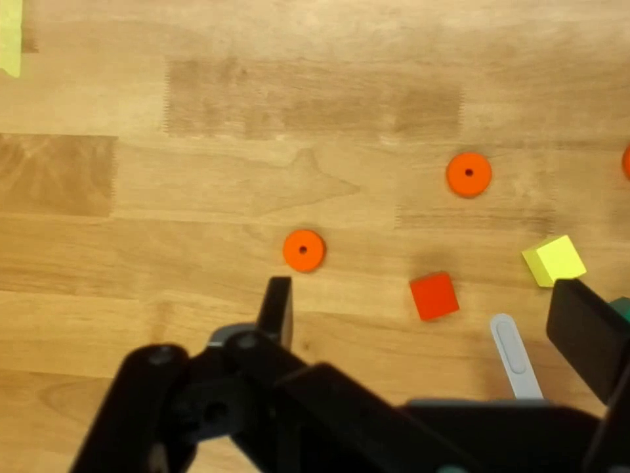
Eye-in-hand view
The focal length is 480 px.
> will need to grip the red block at (434,296), how wide is it
No need to be exact.
Roughly 33 mm
> So how far is the red block at (434,296) from the yellow block at (554,261)? No need to be exact.
Roughly 99 mm
> What depth would a depth sensor at the camera report for the red block at (434,296)? No need to be exact.
Roughly 397 mm
